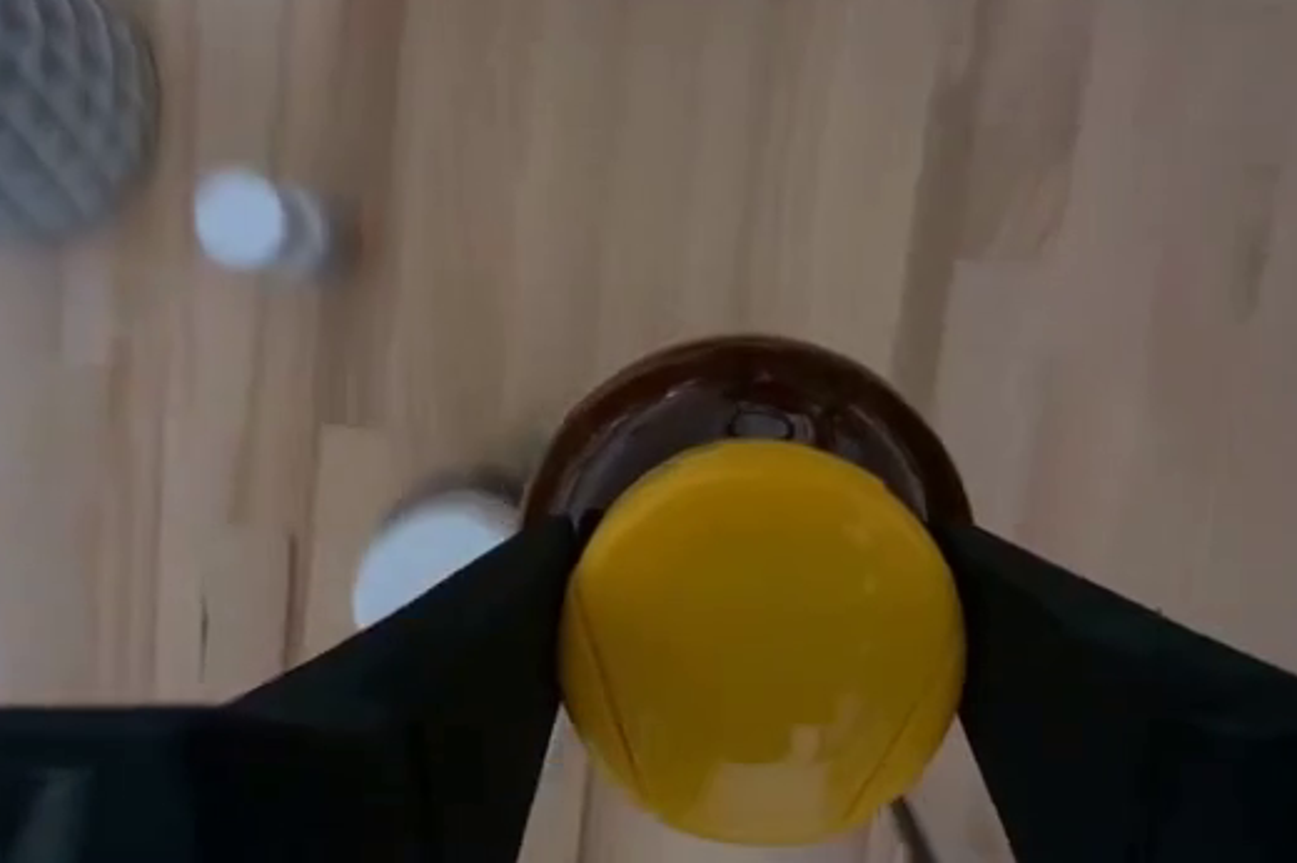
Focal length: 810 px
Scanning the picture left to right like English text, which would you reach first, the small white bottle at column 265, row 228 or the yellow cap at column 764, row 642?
the small white bottle
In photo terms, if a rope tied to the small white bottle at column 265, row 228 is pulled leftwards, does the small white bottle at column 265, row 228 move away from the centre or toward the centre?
away from the centre
